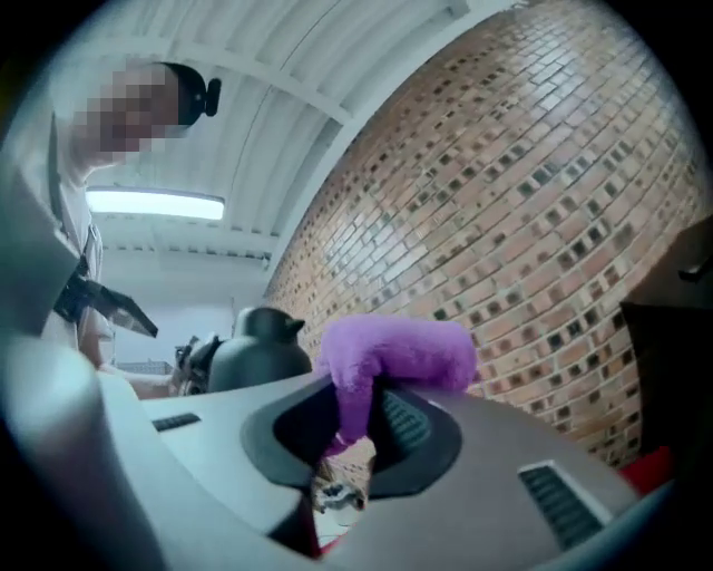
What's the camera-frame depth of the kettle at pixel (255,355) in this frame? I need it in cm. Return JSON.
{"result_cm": 16}
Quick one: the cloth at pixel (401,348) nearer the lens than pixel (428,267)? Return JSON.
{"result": true}
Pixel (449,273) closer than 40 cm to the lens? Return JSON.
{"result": false}
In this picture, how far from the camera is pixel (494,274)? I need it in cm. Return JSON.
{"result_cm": 44}
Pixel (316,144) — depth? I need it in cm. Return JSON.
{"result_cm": 126}
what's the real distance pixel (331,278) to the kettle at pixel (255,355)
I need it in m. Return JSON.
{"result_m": 0.90}
